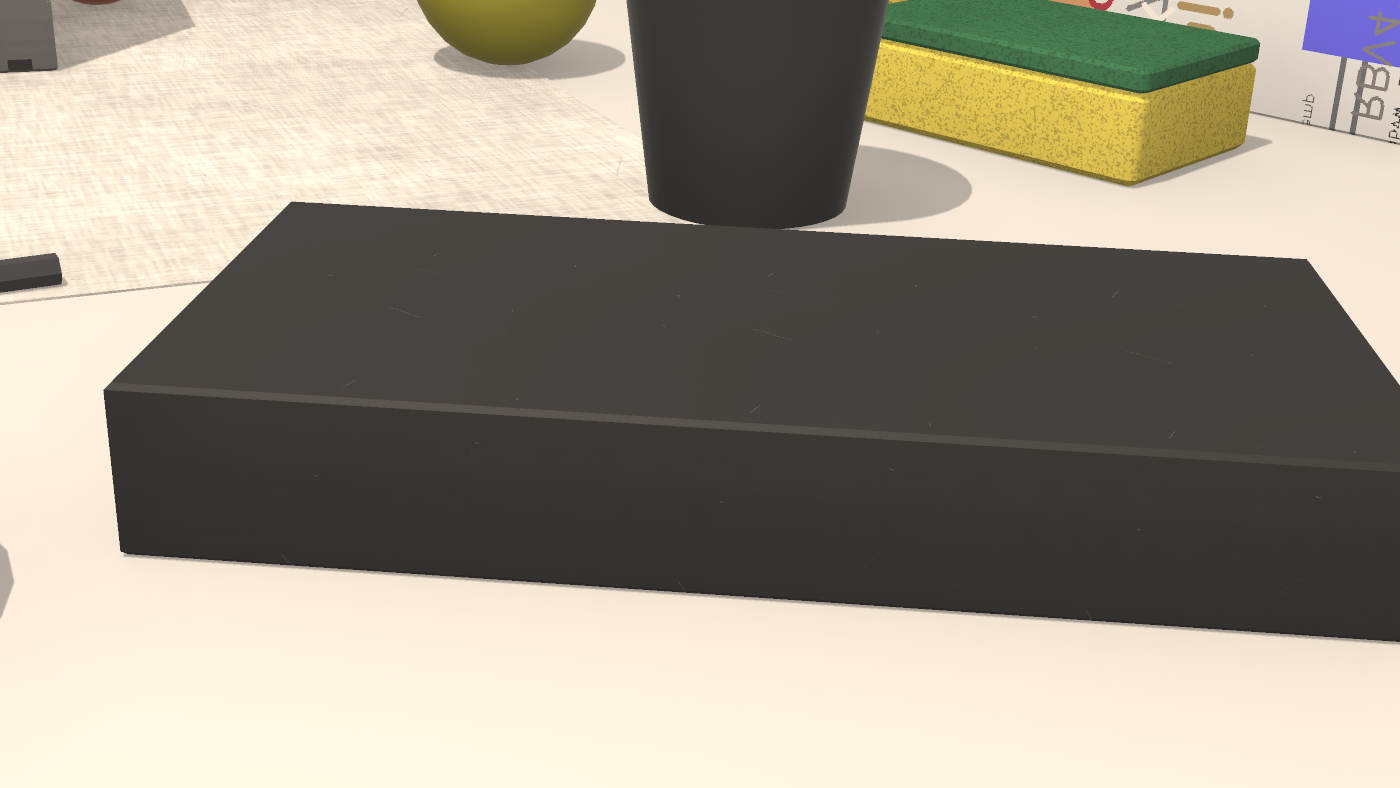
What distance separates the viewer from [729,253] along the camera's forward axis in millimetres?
303

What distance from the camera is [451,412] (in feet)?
0.787

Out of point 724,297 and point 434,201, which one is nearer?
point 724,297

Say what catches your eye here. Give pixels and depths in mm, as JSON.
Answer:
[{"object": "sponge", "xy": [1063, 85], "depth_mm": 448}]

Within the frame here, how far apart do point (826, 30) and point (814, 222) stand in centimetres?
4.6

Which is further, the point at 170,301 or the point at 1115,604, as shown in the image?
the point at 170,301

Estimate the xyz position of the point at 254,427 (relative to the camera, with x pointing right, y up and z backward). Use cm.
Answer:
(-6.1, -0.5, -24.3)

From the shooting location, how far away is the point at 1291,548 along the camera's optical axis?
0.238m

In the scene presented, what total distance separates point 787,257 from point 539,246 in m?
0.042

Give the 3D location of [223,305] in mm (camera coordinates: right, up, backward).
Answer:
(-73, 14, -272)

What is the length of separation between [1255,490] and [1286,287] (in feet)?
0.239

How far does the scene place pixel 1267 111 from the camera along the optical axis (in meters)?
0.516

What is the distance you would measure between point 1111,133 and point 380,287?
226 millimetres

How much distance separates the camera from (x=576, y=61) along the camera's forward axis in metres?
0.553

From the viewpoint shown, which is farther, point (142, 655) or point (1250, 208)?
point (1250, 208)

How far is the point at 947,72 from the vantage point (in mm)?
471

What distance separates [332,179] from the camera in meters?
0.425

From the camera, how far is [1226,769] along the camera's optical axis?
214mm
